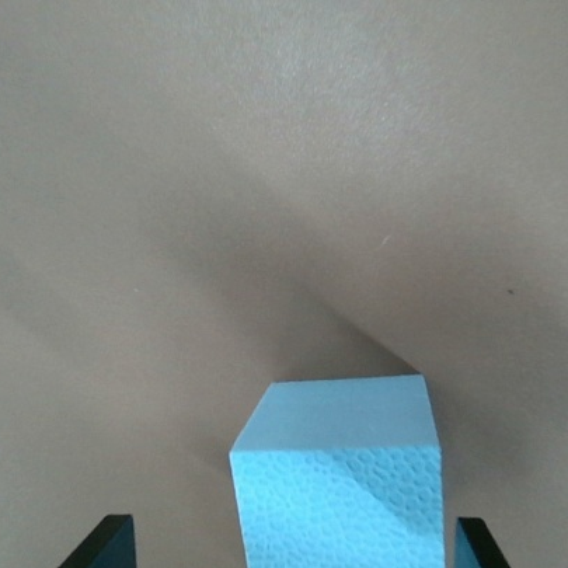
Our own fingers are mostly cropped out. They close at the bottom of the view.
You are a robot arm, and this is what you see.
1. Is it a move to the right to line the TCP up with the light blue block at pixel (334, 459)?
Yes.
